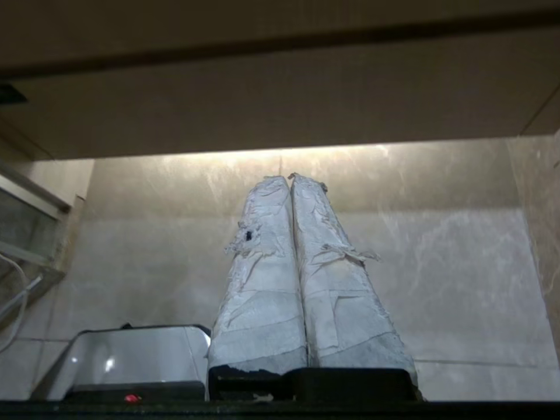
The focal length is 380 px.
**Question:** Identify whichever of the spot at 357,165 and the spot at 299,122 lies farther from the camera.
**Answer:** The spot at 357,165

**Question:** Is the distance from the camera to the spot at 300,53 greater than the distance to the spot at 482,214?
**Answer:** No

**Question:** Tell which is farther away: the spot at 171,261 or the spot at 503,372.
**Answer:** The spot at 171,261

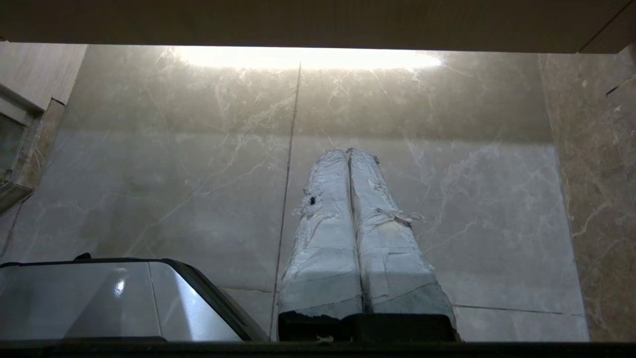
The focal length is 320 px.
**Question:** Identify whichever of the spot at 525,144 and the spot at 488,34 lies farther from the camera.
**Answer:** The spot at 525,144

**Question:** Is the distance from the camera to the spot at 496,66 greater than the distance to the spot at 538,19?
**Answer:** Yes

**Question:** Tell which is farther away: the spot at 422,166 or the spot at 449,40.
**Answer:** The spot at 422,166

